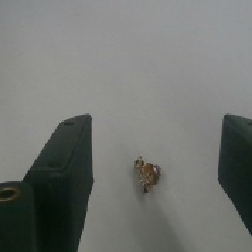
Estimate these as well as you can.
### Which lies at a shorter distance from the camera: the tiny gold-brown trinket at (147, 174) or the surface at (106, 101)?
The tiny gold-brown trinket at (147, 174).

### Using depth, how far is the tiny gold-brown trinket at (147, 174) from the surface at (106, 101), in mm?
50 mm.

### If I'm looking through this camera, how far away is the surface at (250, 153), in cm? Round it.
8 cm.

